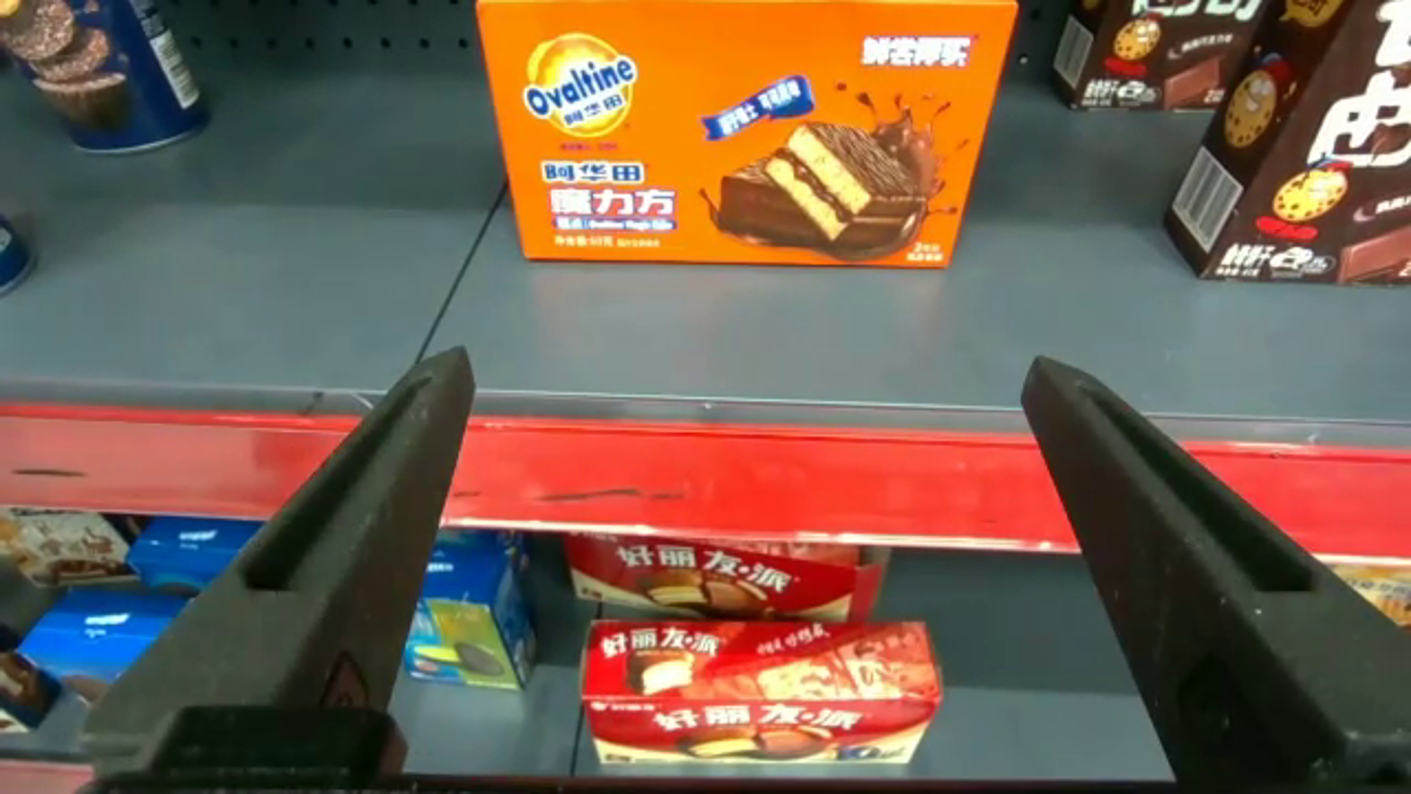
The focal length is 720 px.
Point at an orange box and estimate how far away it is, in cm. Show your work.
Location: (750, 133)
Opposite edges: (499, 134), (984, 134)
Apparent size = 984 - 499 = 485 px
Actual size ~ 18.4 cm
Distance = focal length * actual size / apparent size = 720 * 18.4 / 485 = 27.3 cm
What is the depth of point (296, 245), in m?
0.312
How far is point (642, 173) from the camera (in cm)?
28.2
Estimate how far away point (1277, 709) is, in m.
0.069
